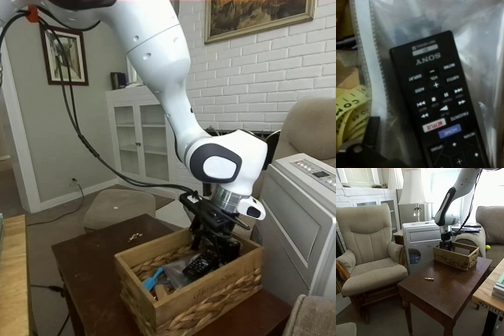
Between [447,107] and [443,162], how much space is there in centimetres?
3.6

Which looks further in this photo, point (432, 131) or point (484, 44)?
point (484, 44)

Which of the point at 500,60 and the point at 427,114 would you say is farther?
the point at 500,60

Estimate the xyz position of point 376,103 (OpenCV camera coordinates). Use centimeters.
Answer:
(-2.8, 1.3, 15.0)

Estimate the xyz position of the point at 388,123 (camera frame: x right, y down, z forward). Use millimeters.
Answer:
(-21, 26, 156)

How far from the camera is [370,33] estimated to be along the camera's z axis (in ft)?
0.510

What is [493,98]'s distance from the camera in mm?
184

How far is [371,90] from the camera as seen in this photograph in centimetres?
15.0

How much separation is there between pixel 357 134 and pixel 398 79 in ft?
0.139

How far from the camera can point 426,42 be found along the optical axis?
0.154 meters

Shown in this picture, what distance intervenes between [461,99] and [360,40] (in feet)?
0.251

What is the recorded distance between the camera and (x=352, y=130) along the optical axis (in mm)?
143

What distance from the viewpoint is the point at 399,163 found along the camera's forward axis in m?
0.095

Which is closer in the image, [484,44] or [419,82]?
[419,82]

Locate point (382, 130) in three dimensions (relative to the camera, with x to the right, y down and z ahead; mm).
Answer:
(-24, 29, 150)

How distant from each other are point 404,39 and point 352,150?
0.283 feet

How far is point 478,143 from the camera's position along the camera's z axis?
0.538 feet

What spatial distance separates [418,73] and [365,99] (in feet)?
0.126

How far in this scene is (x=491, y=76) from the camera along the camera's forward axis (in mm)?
183

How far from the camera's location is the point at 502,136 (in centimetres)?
18.4

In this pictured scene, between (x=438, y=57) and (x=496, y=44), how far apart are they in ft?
0.175

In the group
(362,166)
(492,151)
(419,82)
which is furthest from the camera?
(492,151)

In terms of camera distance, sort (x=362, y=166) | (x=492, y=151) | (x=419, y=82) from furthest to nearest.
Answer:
(x=492, y=151), (x=419, y=82), (x=362, y=166)
